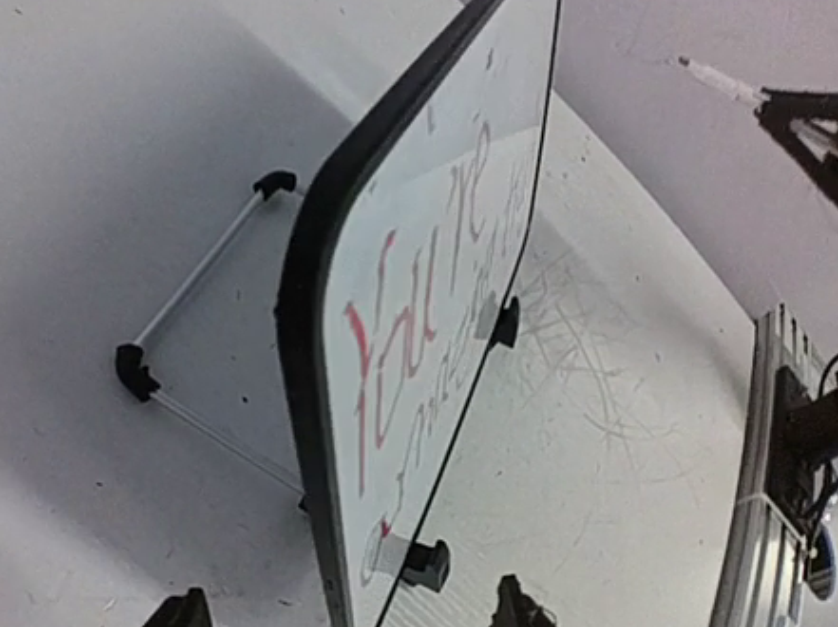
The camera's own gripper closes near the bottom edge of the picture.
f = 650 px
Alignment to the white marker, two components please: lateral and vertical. Right by 7.7in, then up by 2.4in
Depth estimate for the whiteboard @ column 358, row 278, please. ~4.2in
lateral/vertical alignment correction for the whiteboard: Left by 0.0in, then up by 1.7in
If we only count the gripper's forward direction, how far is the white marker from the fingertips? ~10.2in
